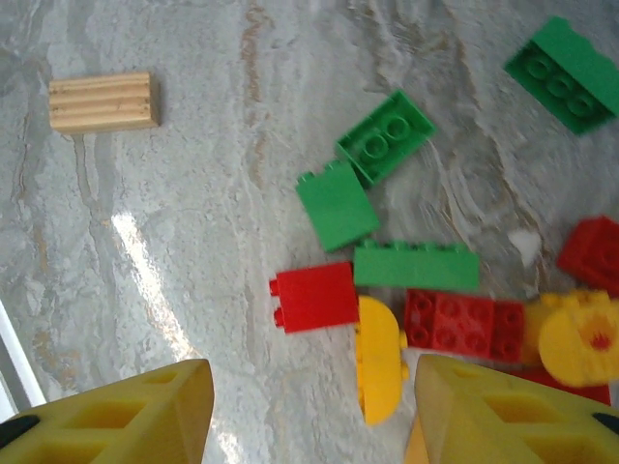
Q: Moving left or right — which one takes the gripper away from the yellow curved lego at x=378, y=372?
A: left
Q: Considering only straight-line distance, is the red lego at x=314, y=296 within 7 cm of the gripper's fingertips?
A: no
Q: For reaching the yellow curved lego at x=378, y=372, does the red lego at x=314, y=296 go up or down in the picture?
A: down
